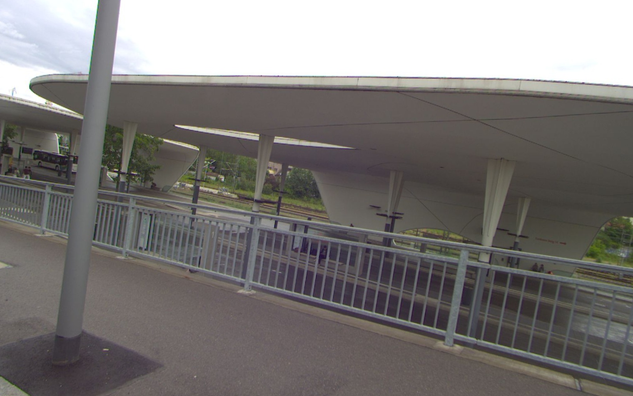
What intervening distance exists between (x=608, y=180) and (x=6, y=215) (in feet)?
56.4

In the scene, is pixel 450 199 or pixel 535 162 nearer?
pixel 535 162

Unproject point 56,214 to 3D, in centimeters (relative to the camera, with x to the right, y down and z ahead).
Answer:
(-479, 29, 730)

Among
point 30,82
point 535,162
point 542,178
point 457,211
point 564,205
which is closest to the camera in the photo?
point 535,162

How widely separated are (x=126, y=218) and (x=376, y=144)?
9979 millimetres

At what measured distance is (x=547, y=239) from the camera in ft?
130

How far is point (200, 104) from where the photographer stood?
14.5 meters

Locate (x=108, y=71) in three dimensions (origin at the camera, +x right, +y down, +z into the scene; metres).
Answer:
(-1.41, -0.82, 2.73)

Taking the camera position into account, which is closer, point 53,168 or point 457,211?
point 457,211

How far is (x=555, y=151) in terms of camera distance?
10840 mm

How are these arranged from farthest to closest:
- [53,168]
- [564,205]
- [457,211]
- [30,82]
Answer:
[53,168] > [457,211] > [564,205] > [30,82]

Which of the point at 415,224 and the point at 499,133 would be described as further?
the point at 415,224

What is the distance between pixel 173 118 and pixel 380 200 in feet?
109

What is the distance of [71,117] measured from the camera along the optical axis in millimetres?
34141

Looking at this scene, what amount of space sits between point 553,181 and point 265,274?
14411 millimetres

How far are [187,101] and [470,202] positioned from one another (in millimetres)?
35020

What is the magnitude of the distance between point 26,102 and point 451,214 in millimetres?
39502

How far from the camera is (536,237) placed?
4013 centimetres

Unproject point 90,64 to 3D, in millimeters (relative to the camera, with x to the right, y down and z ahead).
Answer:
(-1510, -854, 2685)

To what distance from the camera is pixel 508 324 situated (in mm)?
20463

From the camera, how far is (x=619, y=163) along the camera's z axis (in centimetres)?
1087

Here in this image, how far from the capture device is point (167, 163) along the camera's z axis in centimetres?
6449

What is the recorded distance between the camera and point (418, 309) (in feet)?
69.1
